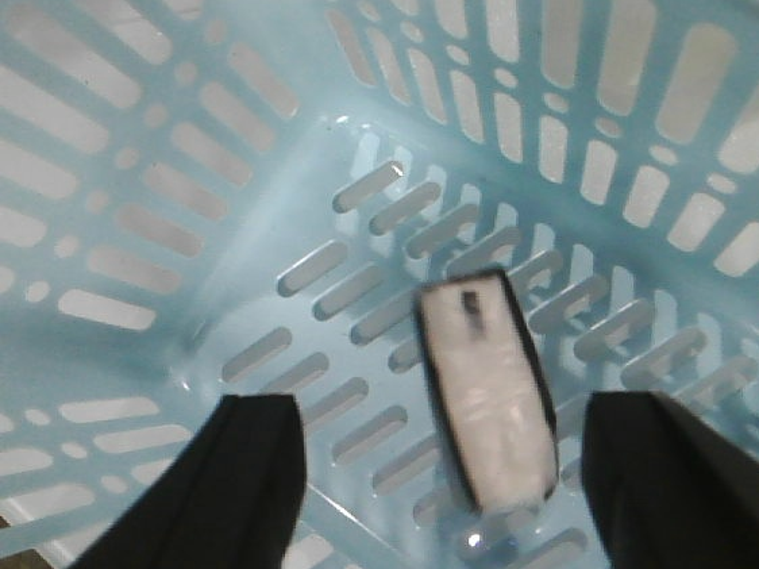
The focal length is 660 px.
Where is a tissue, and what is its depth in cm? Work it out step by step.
Position in the image: (486, 389)
Opposite edges: (431, 407), (544, 380)
Apparent size = √((544 - 431)² + (407 - 380)²) = 116 px
Physical size ≈ 3.2 cm
Distance from the camera = focal length × physical size / apparent size = 660 × 3.2 / 116 = 18.2 cm
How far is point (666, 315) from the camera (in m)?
0.28
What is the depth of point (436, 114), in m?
0.29
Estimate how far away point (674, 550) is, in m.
0.08
